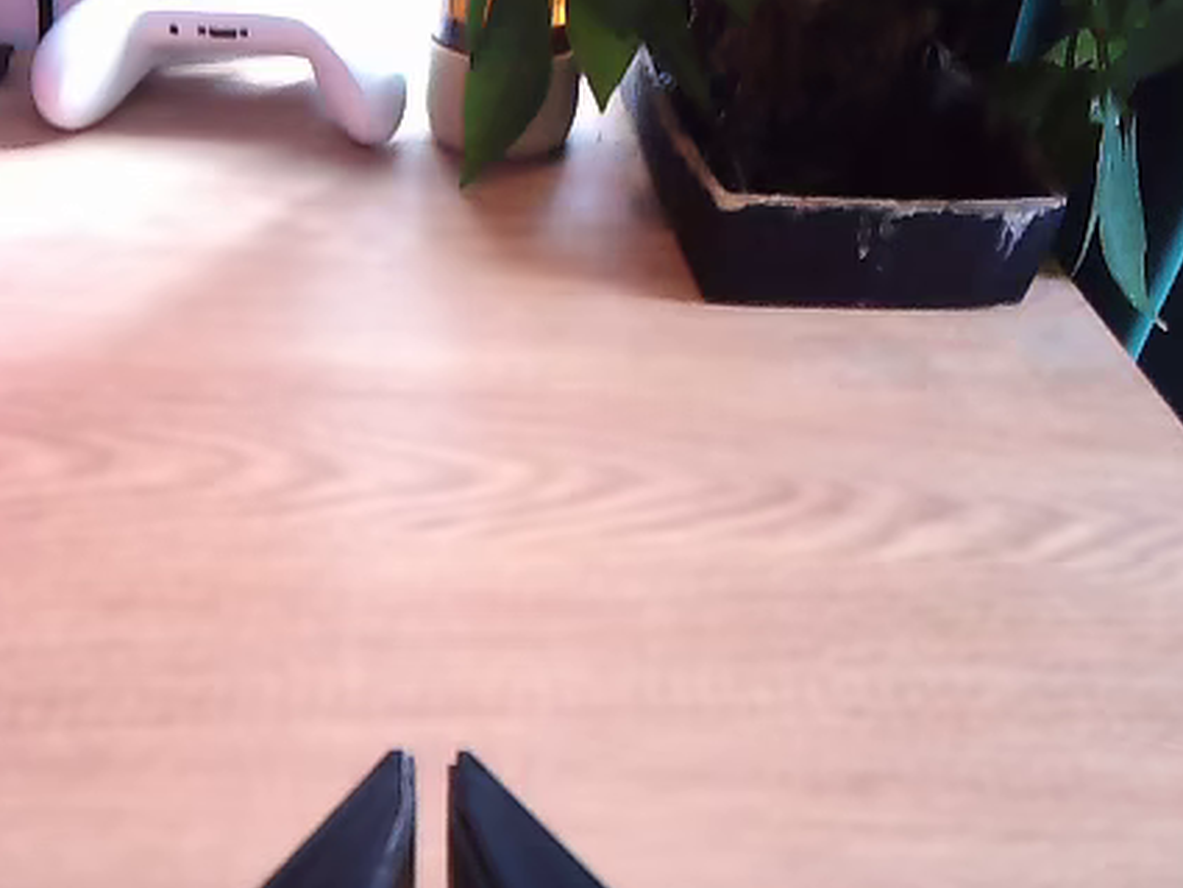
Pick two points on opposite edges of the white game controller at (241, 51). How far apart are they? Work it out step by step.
Real size ≈ 14.5 cm
Opposite edges: (42, 42), (387, 58)
Size in the image = √((387 - 42)² + (58 - 42)²) = 345 px
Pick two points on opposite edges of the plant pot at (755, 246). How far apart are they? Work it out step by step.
Real size ≈ 14.2 cm
Opposite edges: (650, 168), (1032, 280)
Size in the image = √((1032 - 650)² + (280 - 168)²) = 398 px
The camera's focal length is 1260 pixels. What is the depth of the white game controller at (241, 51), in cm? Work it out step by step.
Distance = focal length · real size / size in the image = 1260 · 14.5 / 345 = 53.0 cm
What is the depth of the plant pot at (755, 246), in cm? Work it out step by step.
Distance = focal length · real size / size in the image = 1260 · 14.2 / 398 = 45.0 cm
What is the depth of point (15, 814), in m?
0.273
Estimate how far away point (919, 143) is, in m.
0.495
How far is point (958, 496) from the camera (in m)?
0.367
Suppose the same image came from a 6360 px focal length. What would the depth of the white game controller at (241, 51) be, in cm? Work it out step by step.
Distance = focal length · real size / size in the image = 6360 · 14.5 / 345 = 267.3 cm
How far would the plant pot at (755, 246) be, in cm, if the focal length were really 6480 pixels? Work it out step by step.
Distance = focal length · real size / size in the image = 6480 · 14.2 / 398 = 231.2 cm
